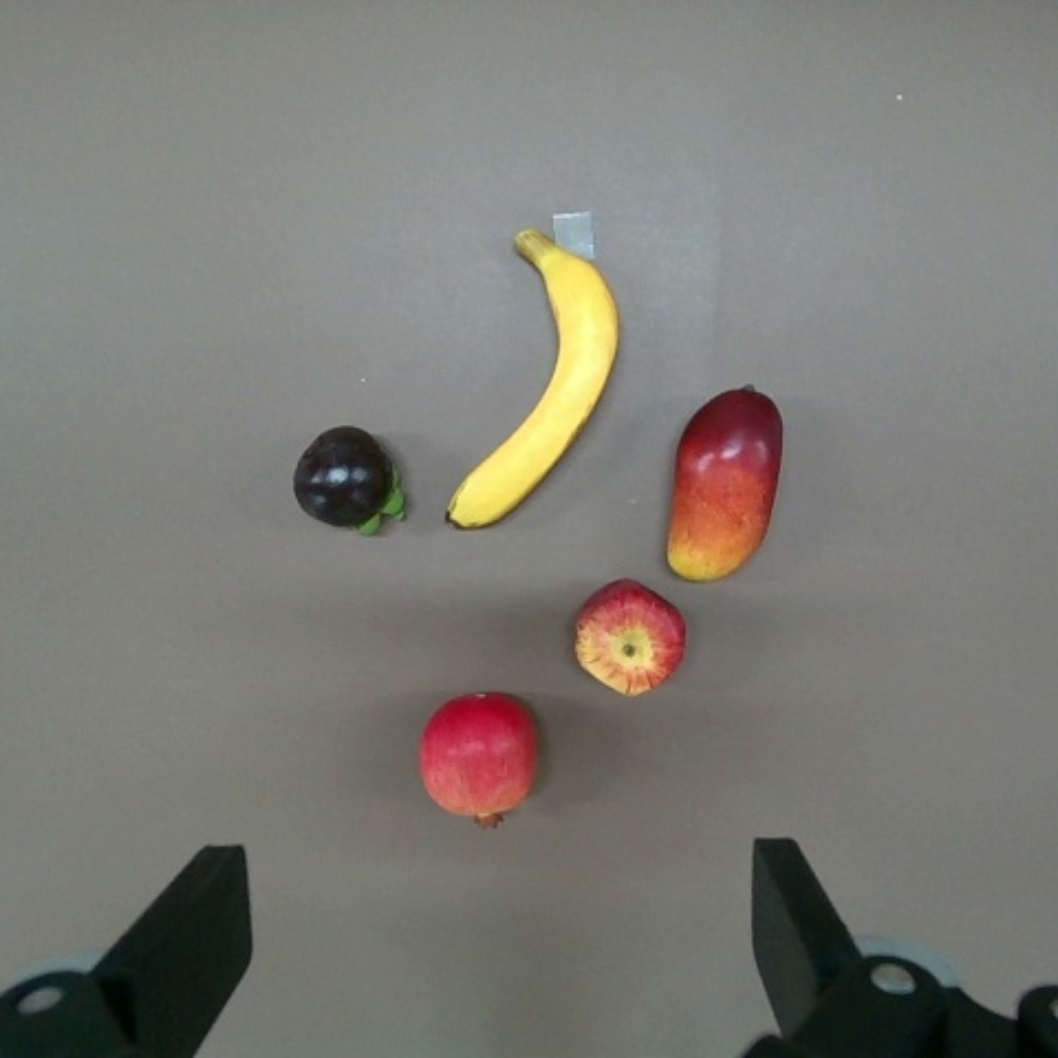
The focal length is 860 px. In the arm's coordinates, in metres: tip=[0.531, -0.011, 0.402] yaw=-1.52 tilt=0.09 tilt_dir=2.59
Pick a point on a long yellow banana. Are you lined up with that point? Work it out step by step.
Long yellow banana: pixel (556, 391)
Going straight down, the gripper lands at: (576, 531)
Offset right in the image ≈ -0.009 m
Offset up in the image ≈ 0.093 m
Image right, in the arm's axes = (cos(yaw), sin(yaw)) = (cos(-1.52), sin(-1.52)) = (0.051, -0.999)
Image up, in the arm's axes = (-sin(yaw), cos(yaw)) = (0.999, 0.051)
Move = offset right × image right + offset up × image up = -0.009 × (0.051, -0.999) + 0.093 × (0.999, 0.051) = (0.092, 0.014) m
New position = tip + move = (0.531, -0.011) + (0.092, 0.014) = (0.623, 0.003) m
Distance to move = √(0.092² + 0.014²) = 0.093 m
Lined up (within 0.02 m)? 0.093 ≥ 0.02, so no
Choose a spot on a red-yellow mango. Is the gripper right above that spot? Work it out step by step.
Red-yellow mango: pixel (728, 483)
Going straight down, the gripper lands at: (576, 531)
Offset right in the image ≈ 0.092 m
Offset up in the image ≈ 0.035 m
Image right, in the arm's axes = (cos(yaw), sin(yaw)) = (cos(-1.52), sin(-1.52)) = (0.051, -0.999)
Image up, in the arm's axes = (-sin(yaw), cos(yaw)) = (0.999, 0.051)
Move = offset right × image right + offset up × image up = 0.092 × (0.051, -0.999) + 0.035 × (0.999, 0.051) = (0.040, -0.090) m
New position = tip + move = (0.531, -0.011) + (0.040, -0.090) = (0.571, -0.101) m
Distance to move = √(0.040² + (-0.090)²) = 0.098 m
Lined up (within 0.02 m)? 0.098 ≥ 0.02, so no
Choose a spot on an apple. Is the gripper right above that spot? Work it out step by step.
Apple: pixel (631, 635)
Going straight down, the gripper lands at: (576, 531)
Offset right in the image ≈ 0.034 m
Offset up in the image ≈ -0.055 m
Image right, in the arm's axes = (cos(yaw), sin(yaw)) = (cos(-1.52), sin(-1.52)) = (0.051, -0.999)
Image up, in the arm's axes = (-sin(yaw), cos(yaw)) = (0.999, 0.051)
Move = offset right × image right + offset up × image up = 0.034 × (0.051, -0.999) + (-0.055) × (0.999, 0.051) = (-0.053, -0.037) m
New position = tip + move = (0.531, -0.011) + (-0.053, -0.037) = (0.478, -0.048) m
Distance to move = √((-0.053)² + (-0.037)²) = 0.065 m
Lined up (within 0.02 m)? 0.065 ≥ 0.02, so no
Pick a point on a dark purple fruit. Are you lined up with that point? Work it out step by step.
Dark purple fruit: pixel (344, 477)
Going straight down, the gripper lands at: (576, 531)
Offset right in the image ≈ -0.138 m
Offset up in the image ≈ 0.044 m
Image right, in the arm's axes = (cos(yaw), sin(yaw)) = (cos(-1.52), sin(-1.52)) = (0.051, -0.999)
Image up, in the arm's axes = (-sin(yaw), cos(yaw)) = (0.999, 0.051)
Move = offset right × image right + offset up × image up = -0.138 × (0.051, -0.999) + 0.044 × (0.999, 0.051) = (0.037, 0.140) m
New position = tip + move = (0.531, -0.011) + (0.037, 0.140) = (0.568, 0.129) m
Distance to move = √(0.037² + 0.140²) = 0.145 m
Lined up (within 0.02 m)? 0.145 ≥ 0.02, so no
